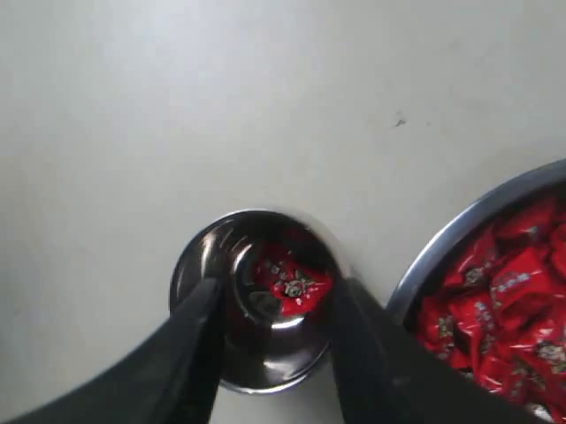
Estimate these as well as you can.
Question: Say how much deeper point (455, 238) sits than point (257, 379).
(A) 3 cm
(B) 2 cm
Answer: (A) 3 cm

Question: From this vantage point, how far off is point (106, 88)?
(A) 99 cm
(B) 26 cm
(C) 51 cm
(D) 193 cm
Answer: (B) 26 cm

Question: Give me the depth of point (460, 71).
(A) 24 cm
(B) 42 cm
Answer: (A) 24 cm

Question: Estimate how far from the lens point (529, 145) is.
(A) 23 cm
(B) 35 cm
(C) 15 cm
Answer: (A) 23 cm

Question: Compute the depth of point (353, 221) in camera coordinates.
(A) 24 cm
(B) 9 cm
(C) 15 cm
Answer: (A) 24 cm

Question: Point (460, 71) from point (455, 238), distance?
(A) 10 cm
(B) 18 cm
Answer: (A) 10 cm

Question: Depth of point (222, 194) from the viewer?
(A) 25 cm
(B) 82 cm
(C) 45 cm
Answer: (A) 25 cm

